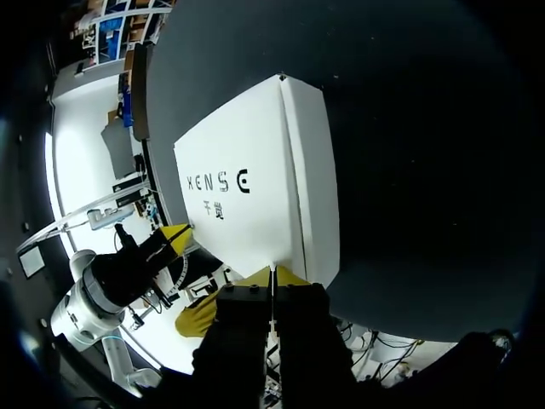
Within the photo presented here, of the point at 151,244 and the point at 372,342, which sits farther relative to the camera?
the point at 372,342

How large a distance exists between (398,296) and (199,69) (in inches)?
13.16

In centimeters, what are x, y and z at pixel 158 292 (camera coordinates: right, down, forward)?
(-15.3, 11.6, 18.0)

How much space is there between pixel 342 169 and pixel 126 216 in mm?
1782

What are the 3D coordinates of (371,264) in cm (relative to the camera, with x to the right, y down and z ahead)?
(7.0, 4.3, 11.0)

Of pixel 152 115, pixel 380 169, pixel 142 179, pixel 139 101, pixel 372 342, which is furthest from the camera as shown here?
pixel 139 101

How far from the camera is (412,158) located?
0.073 meters

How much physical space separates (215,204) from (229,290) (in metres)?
0.088

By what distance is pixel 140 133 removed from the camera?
120.2 centimetres

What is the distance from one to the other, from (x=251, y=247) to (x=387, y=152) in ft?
0.348

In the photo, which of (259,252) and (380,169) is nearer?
(380,169)

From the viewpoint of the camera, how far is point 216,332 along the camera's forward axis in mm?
55

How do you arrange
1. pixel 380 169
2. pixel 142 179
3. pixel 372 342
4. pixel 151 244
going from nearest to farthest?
pixel 380 169
pixel 151 244
pixel 372 342
pixel 142 179

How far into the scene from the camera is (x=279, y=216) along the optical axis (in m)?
0.096

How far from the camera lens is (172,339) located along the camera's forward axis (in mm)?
2291

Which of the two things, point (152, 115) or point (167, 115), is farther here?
point (152, 115)

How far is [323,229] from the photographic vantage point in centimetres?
9.9

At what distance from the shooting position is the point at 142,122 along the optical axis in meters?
1.235

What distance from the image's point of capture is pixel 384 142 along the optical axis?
82mm

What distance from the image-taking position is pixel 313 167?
8.7cm

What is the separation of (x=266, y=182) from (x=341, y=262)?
0.087 meters

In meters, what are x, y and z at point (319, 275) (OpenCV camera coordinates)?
(0.028, 0.044, 0.104)

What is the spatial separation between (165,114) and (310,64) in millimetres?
394
